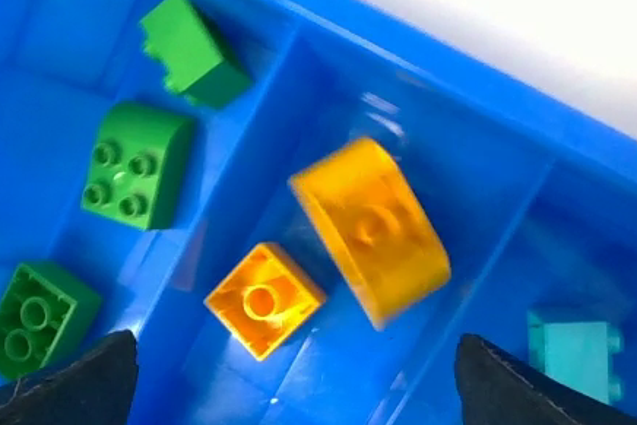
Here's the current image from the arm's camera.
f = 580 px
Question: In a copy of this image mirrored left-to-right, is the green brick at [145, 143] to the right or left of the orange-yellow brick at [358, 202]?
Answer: right

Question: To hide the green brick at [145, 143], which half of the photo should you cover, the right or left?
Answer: left

